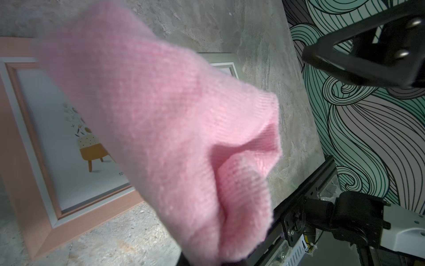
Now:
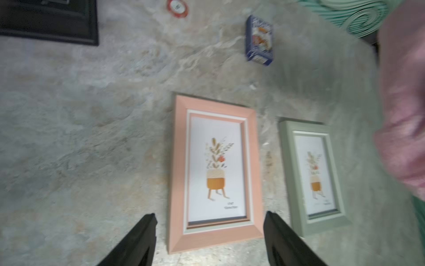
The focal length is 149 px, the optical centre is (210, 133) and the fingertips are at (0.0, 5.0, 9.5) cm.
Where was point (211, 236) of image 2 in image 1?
[105, 211]
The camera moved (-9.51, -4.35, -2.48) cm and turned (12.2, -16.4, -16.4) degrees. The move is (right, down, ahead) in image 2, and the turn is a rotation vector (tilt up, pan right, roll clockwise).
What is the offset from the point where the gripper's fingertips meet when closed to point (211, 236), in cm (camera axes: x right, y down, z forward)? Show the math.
Same point in image 1: (105, 211)
Lens distortion: small
Corrected for the turn = (105, 211) rotated by (-12.2, 16.4, 16.4) degrees = (132, 212)
Parallax in x = 132 - 211 = -79 px
Pixels from centre = 132 - 210 = -78 px
Depth = (focal length * move right - pixels from centre * move ahead) / parallax = (149 * (-9.51) - (-78) * (-2.48)) / (-79) = (-1416.99 - 193.44) / (-79) = -1610.43 / (-79) = 20.4 cm
Right of the camera ~ 0.2 cm
Down from the camera ~ 13.2 cm
Offset = (right, down, depth) - fingertips = (0.2, 13.2, 20.4) - (0.0, 5.0, 9.5) = (0.2, 8.2, 10.9) cm
Is that point where the fingertips would close? no
